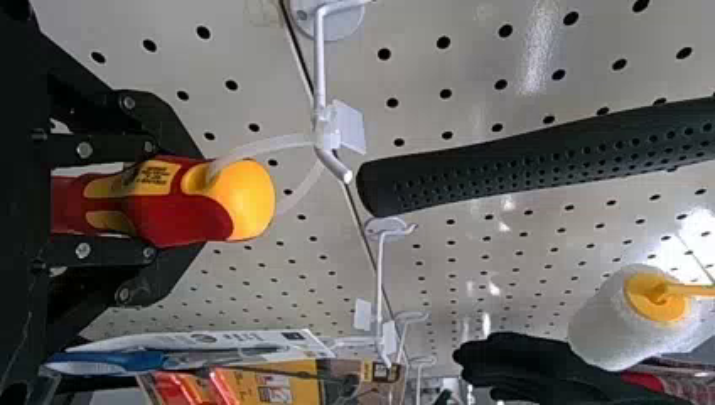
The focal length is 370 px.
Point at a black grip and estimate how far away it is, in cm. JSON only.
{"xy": [653, 139], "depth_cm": 11.0}
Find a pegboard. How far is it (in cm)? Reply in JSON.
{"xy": [462, 71], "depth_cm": 18.8}
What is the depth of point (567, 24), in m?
0.17
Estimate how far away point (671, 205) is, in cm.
27.0
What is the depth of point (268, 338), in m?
0.24
